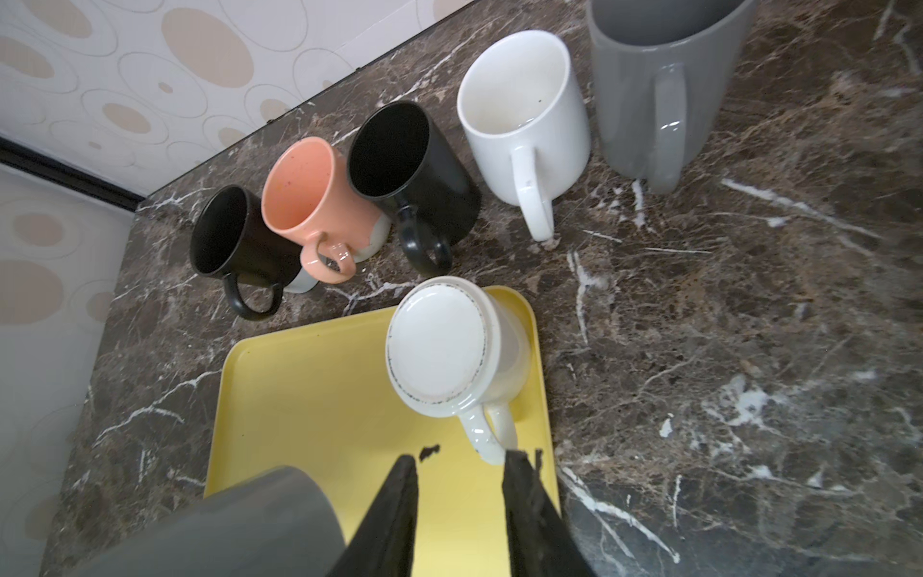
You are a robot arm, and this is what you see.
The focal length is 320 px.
<question>Using a heat-style depth colormap where near is light and far is dark, would the black mug at (386, 153) or the white mug at (456, 345) be the lighter patch? Answer the black mug at (386, 153) or the white mug at (456, 345). Return JSON.</question>
<answer>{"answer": "the white mug"}</answer>
<question>Adding atmospheric haze in post, where far objects fade toward gray, which of the black mug at (386, 153) or the white mug at (456, 345) would keep more of its original color? Return JSON.</question>
<answer>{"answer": "the white mug"}</answer>
